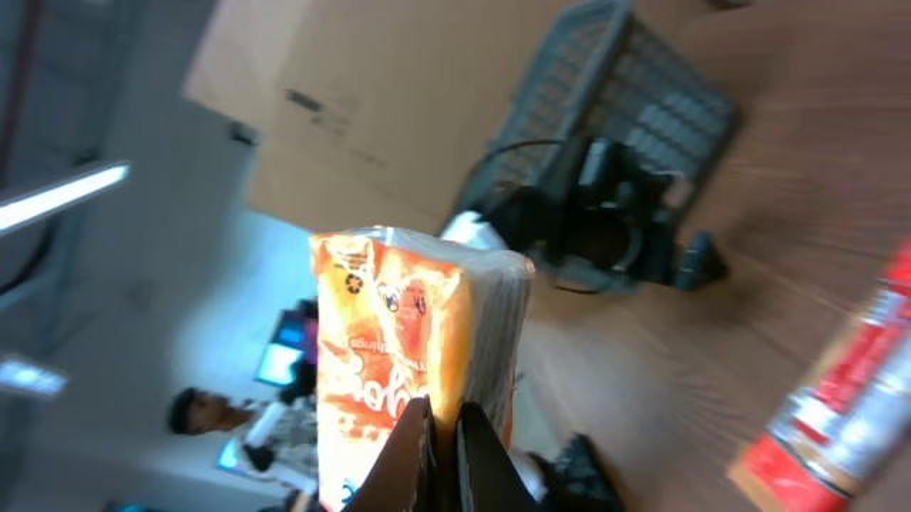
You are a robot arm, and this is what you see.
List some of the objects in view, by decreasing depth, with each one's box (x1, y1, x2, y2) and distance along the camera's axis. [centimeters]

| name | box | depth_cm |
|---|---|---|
| cardboard box | [186, 0, 571, 232] | 90.4 |
| gray plastic basket | [458, 0, 736, 209] | 58.0 |
| red plastic package | [729, 245, 911, 512] | 40.0 |

